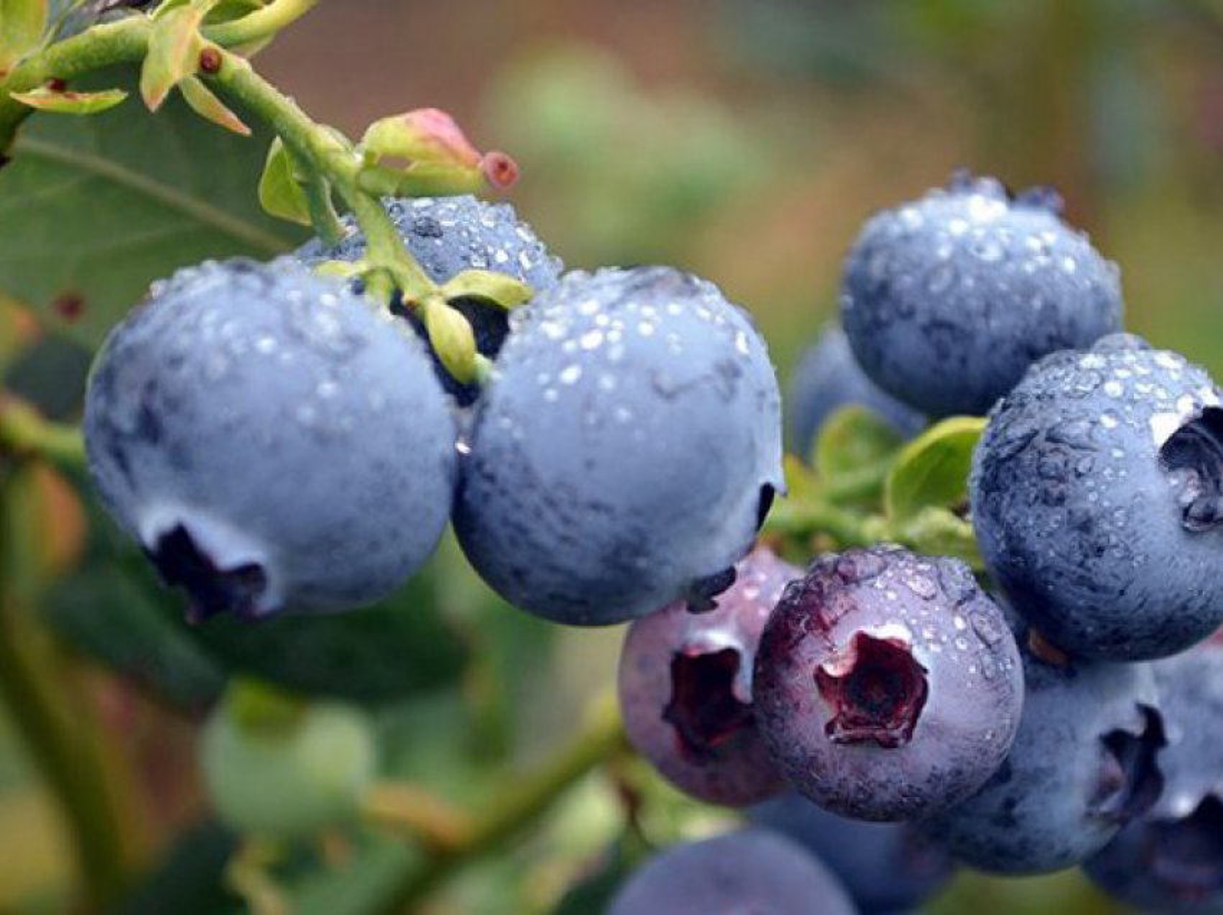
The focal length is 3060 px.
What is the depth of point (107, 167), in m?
0.17
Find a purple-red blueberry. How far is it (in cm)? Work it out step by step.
Location: (888, 685)
Edge pixels: (856, 550), (917, 815)
Size in pixels = sqrt((917 - 856)**2 + (815 - 550)**2) = 272 px
Actual size ~ 1.3 cm
Depth = focal length * actual size / size in pixels = 3060 * 1.3 / 272 = 14.6 cm
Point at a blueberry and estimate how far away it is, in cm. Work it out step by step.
Location: (269, 439)
Edge pixels: (111, 333), (430, 548)
Size in pixels = sqrt((430 - 111)**2 + (548 - 333)**2) = 385 px
Actual size ~ 1.6 cm
Depth = focal length * actual size / size in pixels = 3060 * 1.6 / 385 = 12.7 cm
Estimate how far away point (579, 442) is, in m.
0.13
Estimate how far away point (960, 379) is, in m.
0.16
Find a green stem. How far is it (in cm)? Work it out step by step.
Location: (327, 166)
Edge pixels: (223, 51), (433, 292)
Size in pixels = sqrt((433 - 223)**2 + (292 - 51)**2) = 320 px
Actual size ~ 1.4 cm
Depth = focal length * actual size / size in pixels = 3060 * 1.4 / 320 = 13.4 cm
